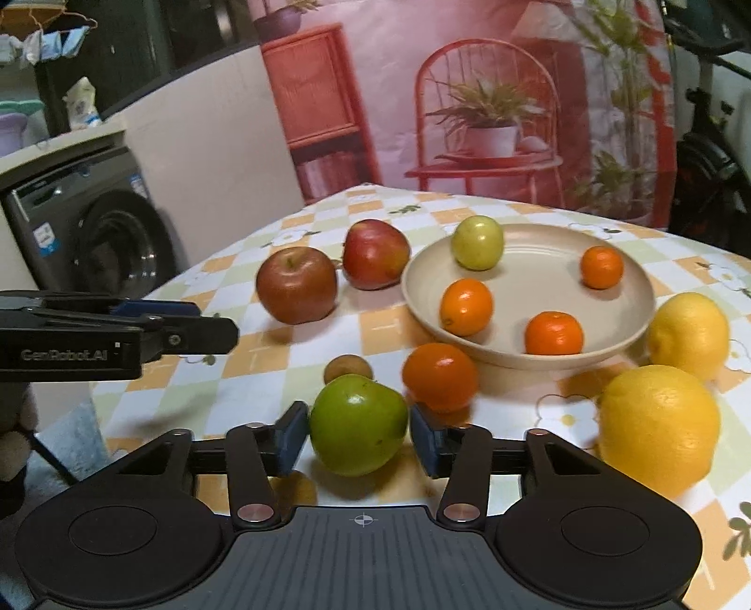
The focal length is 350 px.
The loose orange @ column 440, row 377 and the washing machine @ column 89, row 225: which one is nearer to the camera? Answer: loose orange
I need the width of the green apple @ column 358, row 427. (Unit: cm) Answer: 4.0
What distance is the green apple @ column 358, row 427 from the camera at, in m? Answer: 0.130
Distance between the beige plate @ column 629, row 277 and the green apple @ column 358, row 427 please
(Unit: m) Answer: 0.247
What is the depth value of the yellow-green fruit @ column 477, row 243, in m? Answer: 0.273
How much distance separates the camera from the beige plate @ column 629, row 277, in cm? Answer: 21.8
